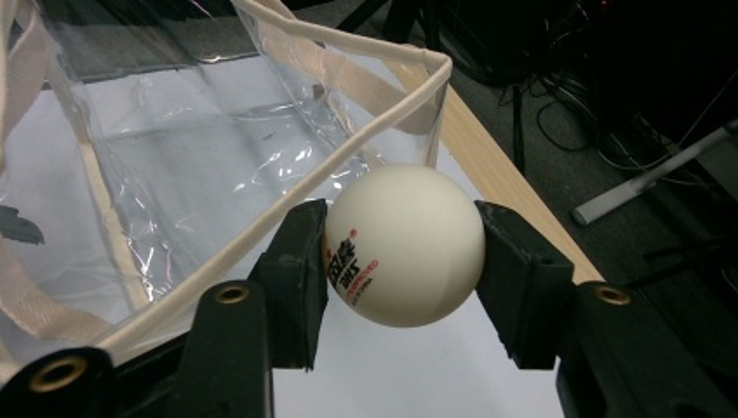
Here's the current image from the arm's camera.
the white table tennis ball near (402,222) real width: 1.4 in
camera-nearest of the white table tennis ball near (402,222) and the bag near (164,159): The white table tennis ball
